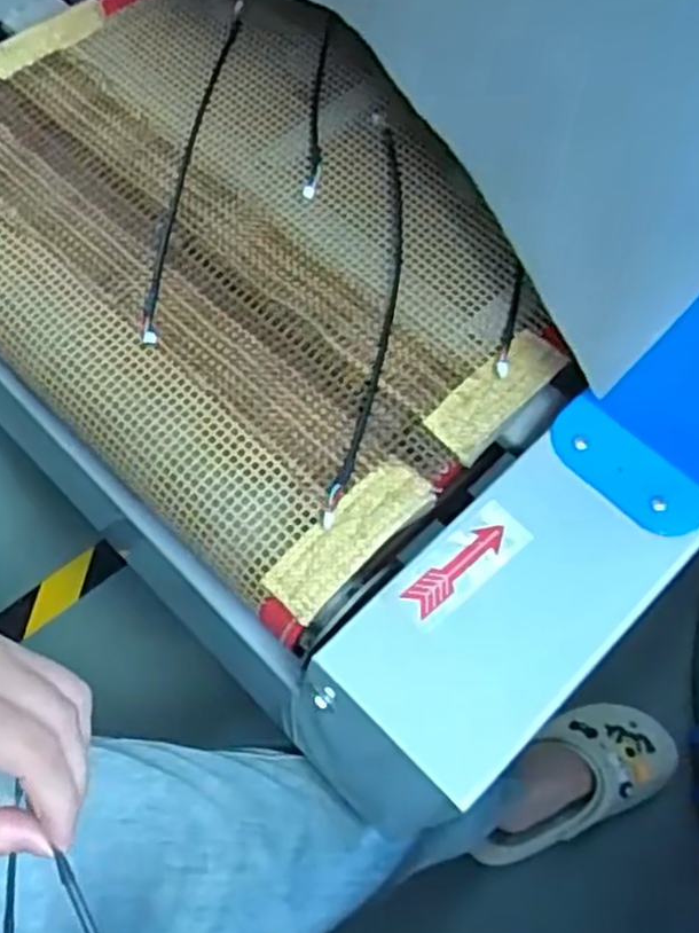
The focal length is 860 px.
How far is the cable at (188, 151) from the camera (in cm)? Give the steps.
Edges: (235, 3), (143, 345)
Physical size ≈ 20.7 cm
Size in pixels = √((235 − 143)² + (345 − 3)²) = 354 px
Distance from the camera = focal length × physical size ÷ size in pixels = 860 × 20.7 ÷ 354 = 50.3 cm
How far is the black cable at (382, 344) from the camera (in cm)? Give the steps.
Edges: (385, 115), (326, 525)
Physical size ≈ 22.2 cm
Size in pixels = √((385 − 326)² + (525 − 115)²) = 414 px
Distance from the camera = focal length × physical size ÷ size in pixels = 860 × 22.2 ÷ 414 = 46.1 cm
